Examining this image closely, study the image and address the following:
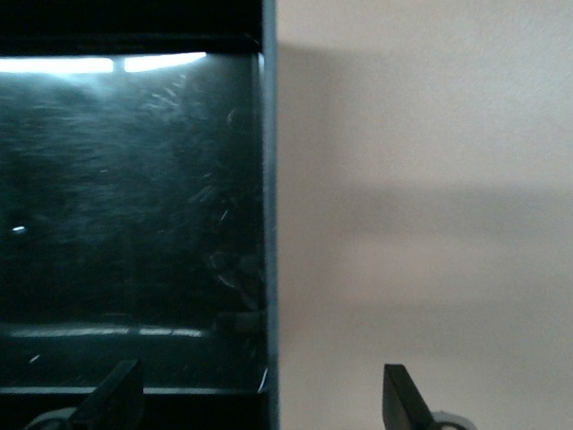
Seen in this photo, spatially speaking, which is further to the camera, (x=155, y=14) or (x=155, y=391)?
(x=155, y=391)

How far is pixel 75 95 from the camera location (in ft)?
0.75

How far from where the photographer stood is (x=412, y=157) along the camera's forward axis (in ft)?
0.77

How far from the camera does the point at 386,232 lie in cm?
24.5

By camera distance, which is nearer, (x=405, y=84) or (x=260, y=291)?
(x=405, y=84)

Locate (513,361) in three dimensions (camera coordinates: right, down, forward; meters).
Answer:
(0.150, 0.097, 0.263)

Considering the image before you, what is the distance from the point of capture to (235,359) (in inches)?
10.35

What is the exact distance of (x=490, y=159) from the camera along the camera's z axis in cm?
23.5

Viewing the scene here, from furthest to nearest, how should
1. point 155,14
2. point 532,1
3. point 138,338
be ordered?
1. point 138,338
2. point 532,1
3. point 155,14

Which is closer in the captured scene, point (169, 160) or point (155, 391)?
point (169, 160)

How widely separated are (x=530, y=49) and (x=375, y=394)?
9.00 inches

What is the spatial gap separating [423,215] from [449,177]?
0.03 m

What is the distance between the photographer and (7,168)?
9.40 inches

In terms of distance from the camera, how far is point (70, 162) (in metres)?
0.24

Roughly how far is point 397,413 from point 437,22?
0.20 meters

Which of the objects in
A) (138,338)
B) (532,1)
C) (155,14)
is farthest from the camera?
(138,338)

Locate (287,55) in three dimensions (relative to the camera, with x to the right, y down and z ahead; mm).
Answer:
(1, -86, 224)

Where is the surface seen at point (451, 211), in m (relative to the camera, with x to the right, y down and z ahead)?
(0.098, -0.002, 0.242)

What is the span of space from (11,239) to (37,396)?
107 millimetres

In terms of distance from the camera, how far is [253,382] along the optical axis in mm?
266

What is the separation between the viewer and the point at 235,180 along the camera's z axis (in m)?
0.24

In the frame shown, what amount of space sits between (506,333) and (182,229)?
21.6 cm

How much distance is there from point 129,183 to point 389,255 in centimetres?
16.0
